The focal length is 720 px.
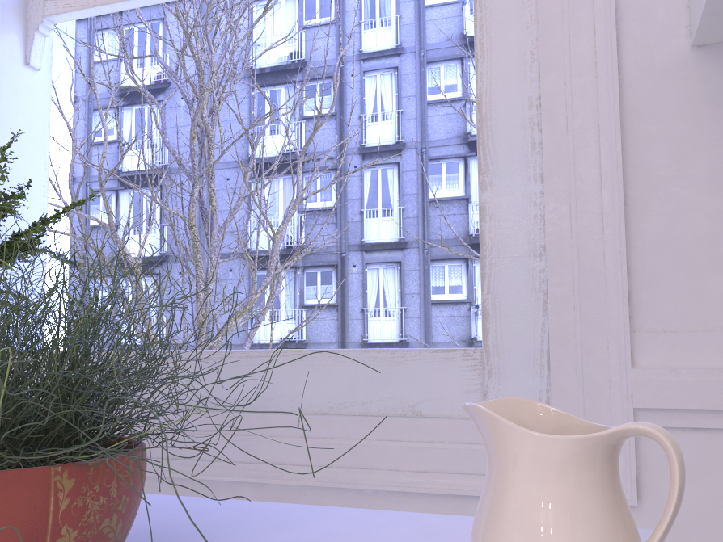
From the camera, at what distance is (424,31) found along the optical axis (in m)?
4.72

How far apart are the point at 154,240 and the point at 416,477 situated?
4452 millimetres

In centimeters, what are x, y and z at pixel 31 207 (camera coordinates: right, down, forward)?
(-74, -14, 160)

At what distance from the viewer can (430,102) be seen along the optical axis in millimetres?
4665

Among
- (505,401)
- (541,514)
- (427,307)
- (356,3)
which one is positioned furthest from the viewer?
(356,3)

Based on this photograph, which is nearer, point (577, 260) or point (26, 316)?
point (26, 316)

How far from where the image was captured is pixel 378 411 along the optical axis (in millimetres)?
1173

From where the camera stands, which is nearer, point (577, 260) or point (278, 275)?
point (577, 260)

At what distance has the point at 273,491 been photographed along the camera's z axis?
1178mm

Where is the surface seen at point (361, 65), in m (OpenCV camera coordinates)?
(0.00, -1.38, 4.84)

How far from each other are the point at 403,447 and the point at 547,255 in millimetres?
367

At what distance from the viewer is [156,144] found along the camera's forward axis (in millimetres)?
5292

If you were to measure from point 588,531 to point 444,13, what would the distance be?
4.66m

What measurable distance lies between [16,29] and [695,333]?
4.91 ft

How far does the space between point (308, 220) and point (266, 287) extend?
1.79 meters

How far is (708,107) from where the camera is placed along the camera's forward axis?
3.39 feet

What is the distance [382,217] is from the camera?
15.4ft

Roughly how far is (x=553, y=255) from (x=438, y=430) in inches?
12.5

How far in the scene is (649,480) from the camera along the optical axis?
101 centimetres

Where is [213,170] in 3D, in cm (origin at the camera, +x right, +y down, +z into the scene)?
(-65, -44, 313)

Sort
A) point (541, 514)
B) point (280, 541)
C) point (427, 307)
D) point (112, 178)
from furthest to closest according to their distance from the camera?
1. point (112, 178)
2. point (427, 307)
3. point (280, 541)
4. point (541, 514)

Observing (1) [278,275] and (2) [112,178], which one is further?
(2) [112,178]

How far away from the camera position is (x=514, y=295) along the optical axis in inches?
44.3
